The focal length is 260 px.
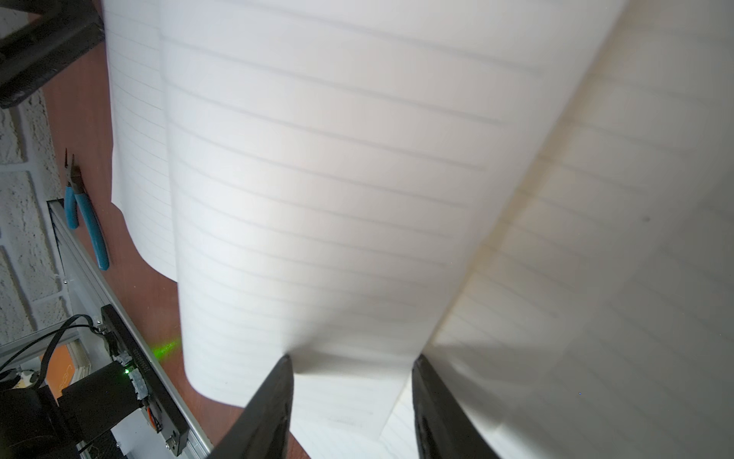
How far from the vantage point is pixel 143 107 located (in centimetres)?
14.0

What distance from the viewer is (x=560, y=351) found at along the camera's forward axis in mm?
72

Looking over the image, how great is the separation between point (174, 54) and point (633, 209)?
0.11 metres

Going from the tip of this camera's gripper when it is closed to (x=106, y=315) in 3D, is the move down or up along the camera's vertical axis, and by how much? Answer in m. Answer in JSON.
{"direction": "down", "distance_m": 0.056}

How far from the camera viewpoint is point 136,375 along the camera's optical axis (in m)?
0.30

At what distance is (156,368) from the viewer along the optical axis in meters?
0.30

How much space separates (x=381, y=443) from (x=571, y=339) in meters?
0.10

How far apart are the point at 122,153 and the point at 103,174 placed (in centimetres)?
10.4

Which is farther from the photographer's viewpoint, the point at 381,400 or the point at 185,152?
the point at 381,400

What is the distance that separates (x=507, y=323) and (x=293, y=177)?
7.3 centimetres

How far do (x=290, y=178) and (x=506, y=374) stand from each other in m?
0.09

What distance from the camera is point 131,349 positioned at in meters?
0.31

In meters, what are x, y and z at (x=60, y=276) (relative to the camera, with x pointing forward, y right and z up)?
(0.465, -0.541, -0.083)

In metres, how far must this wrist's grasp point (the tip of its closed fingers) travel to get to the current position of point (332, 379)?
0.02

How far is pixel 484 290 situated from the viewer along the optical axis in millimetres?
77

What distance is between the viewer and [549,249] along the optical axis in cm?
6.5

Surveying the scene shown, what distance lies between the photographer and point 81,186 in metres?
0.28

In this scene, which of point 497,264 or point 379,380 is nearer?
point 497,264

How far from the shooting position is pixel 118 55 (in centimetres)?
14.1

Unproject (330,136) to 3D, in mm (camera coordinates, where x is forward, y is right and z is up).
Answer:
(57, -6, 19)

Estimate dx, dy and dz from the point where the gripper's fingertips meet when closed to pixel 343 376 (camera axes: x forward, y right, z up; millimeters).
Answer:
(10, -7, -6)

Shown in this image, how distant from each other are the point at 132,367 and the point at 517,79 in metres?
0.44

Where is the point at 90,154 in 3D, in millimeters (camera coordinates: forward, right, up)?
(246, -257, 65)

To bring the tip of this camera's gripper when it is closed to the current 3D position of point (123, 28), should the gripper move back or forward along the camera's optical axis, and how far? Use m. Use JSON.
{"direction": "forward", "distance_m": 0.037}

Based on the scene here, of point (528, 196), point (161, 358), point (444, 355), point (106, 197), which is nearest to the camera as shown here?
point (528, 196)

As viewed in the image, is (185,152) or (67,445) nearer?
(185,152)

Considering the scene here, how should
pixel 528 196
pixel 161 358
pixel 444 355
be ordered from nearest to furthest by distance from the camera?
pixel 528 196 < pixel 444 355 < pixel 161 358
